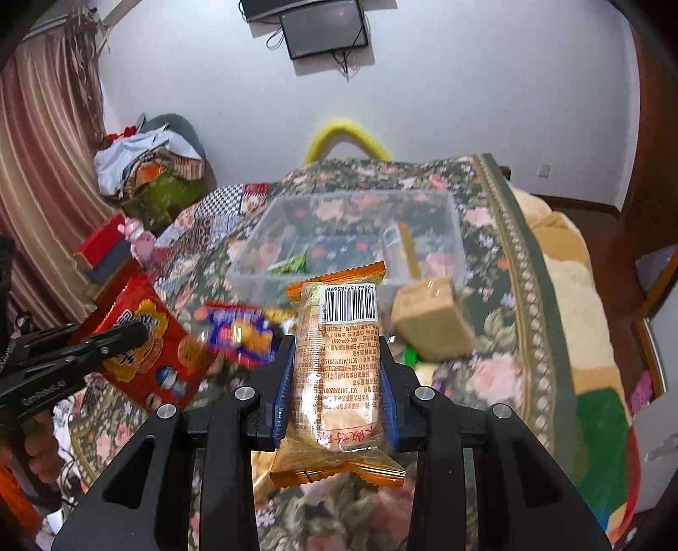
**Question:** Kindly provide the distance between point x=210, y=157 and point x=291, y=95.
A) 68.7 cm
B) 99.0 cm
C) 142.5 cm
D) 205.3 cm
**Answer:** A) 68.7 cm

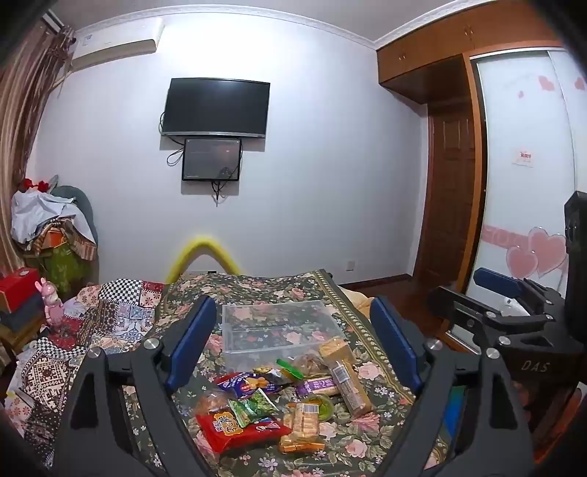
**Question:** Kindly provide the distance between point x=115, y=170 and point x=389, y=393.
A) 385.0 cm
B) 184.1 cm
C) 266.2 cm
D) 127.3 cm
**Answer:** B) 184.1 cm

